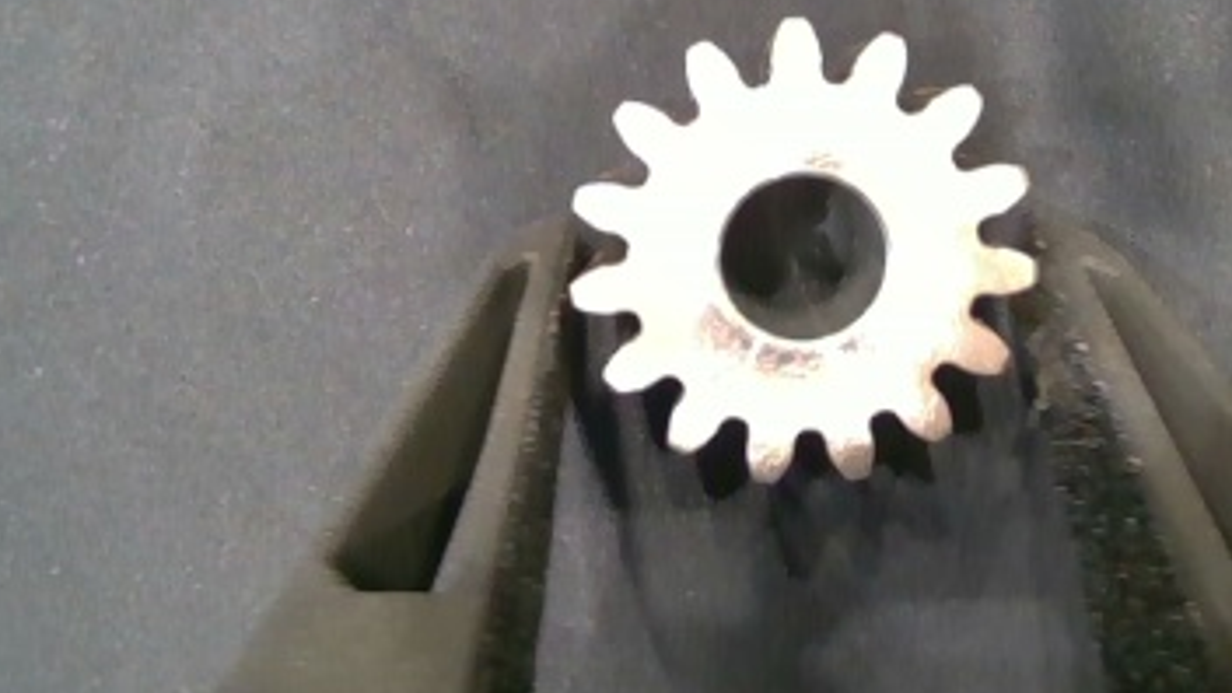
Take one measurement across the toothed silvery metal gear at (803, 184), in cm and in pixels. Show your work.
Actual size ≈ 3.9 cm
Edge pixels: (803, 22), (803, 432)
Size in pixels = 432 - 22 = 410 px
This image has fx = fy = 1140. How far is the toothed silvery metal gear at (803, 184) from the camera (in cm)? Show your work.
Depth = focal length · actual size / size in pixels = 1140 · 3.9 / 410 = 10.8 cm
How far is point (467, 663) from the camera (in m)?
0.071
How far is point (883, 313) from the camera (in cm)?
10.9
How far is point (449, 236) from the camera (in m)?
0.127
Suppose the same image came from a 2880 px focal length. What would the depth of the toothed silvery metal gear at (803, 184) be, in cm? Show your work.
Depth = focal length · actual size / size in pixels = 2880 · 3.9 / 410 = 27.4 cm
